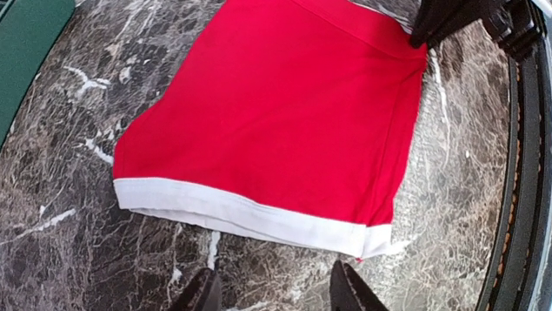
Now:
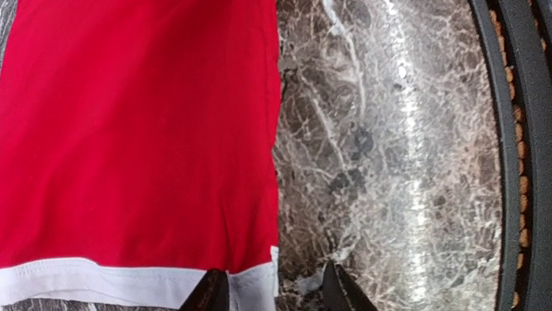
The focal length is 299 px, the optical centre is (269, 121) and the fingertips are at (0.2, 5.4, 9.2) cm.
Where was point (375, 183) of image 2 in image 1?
[440, 204]
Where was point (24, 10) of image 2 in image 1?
out of view
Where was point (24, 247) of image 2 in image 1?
[193, 171]
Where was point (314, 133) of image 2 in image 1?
[420, 167]
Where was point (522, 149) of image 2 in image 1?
[511, 218]
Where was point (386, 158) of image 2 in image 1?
[448, 193]
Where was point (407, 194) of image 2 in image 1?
[453, 216]
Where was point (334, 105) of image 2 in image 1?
[433, 158]
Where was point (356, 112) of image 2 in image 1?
[442, 165]
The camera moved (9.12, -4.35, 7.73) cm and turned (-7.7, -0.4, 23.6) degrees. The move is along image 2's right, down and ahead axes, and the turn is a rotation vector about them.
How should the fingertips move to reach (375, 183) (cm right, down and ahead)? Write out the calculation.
In image 1: (440, 204)
Lens distortion: significant, but it mostly cancels in the depth
With the camera's turn undone = (440, 204) rotated by (7.7, 0.4, -23.6) degrees = (451, 89)
Disparity in y = 89 - 183 = -94 px
Pixels from centre = 89 - 121 = -32 px
Depth = (focal length * move down - pixels from centre * move ahead) / disparity = (299 * (-4.35) - (-32) * 7.73) / (-94) = (-1300.65 - (-247.36)) / (-94) = -1053.29 / (-94) = 11.2 cm
Right of the camera: about 4.2 cm
Down from the camera: about 2.5 cm
From the fingertips = (right, down, depth) - fingertips = (4.2, 2.5, 11.2) - (0.2, 5.4, 9.2) = (4.0, -2.9, 2.0) cm
Between the fingers? no
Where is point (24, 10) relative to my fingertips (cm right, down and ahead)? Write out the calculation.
In image 1: out of view, so can't triangulate
Estimated depth: about 13.8 cm
Right of the camera: about -15.8 cm
Down from the camera: about -7.2 cm
From the fingertips = (right, down, depth) - fingertips = (-15.8, -7.2, 13.8) - (0.2, 5.4, 9.2) = (-16.0, -12.6, 4.6) cm
Between the fingers? no
